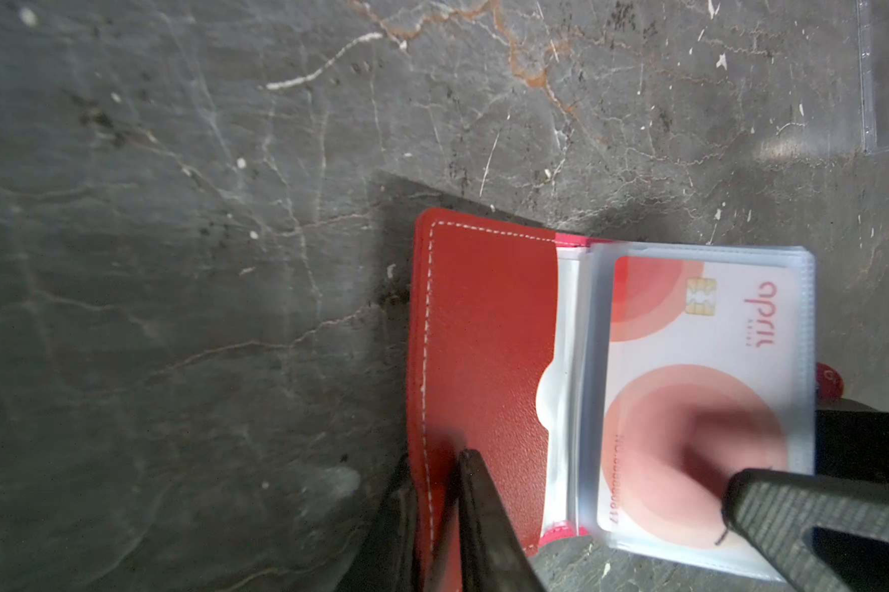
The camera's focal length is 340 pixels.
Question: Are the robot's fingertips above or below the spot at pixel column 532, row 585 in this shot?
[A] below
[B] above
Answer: B

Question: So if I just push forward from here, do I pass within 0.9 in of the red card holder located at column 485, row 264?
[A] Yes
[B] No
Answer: B

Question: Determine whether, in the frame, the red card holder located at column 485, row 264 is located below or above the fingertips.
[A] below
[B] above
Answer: B

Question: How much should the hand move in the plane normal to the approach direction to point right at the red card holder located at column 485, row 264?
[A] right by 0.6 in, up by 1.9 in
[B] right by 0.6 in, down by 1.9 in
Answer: A

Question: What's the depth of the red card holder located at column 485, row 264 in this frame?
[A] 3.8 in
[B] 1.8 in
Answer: A

